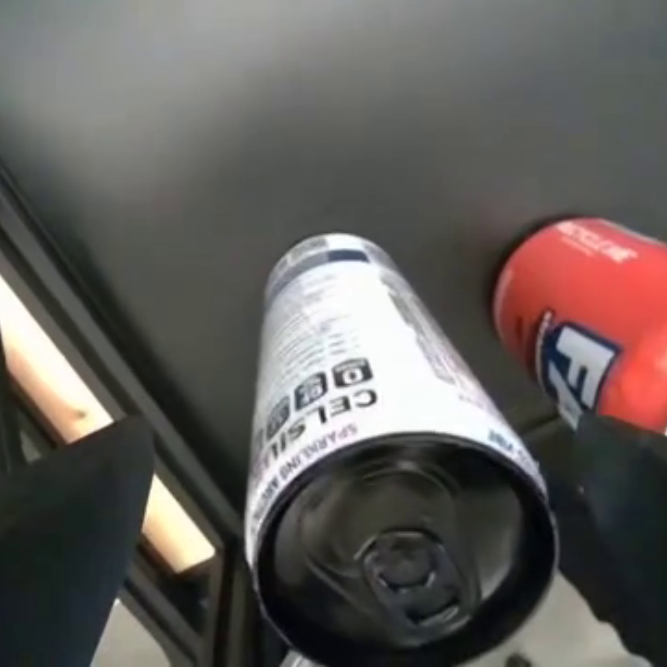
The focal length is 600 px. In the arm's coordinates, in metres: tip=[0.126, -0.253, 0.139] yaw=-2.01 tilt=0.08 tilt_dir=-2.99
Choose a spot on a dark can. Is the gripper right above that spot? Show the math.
Dark can: at (386, 471)
Where the gripper would land: (362, 444)
Gap right in the picture ≈ 0.002 m
Gap up in the picture ≈ 0.005 m (measured parallel to the ground, though from here the point appears below the landing spot)
Picture right, in the arm's axes = (cos(yaw), sin(yaw)) = (cos(-2.01), sin(-2.01)) = (-0.425, -0.905)
Picture up, in the arm's axes = (-sin(yaw), cos(yaw)) = (0.905, -0.425)
Move = gap right × picture right + gap up × picture up = 0.002 × (-0.425, -0.905) + 0.005 × (0.905, -0.425) = (0.004, -0.004) m
Target = tip + move = (0.126, -0.253) + (0.004, -0.004) = (0.130, -0.257) m
Distance to move = √(0.004² + (-0.004)²) = 0.006 m
Lined up (within 0.02 m)? 0.006 < 0.02, so yes
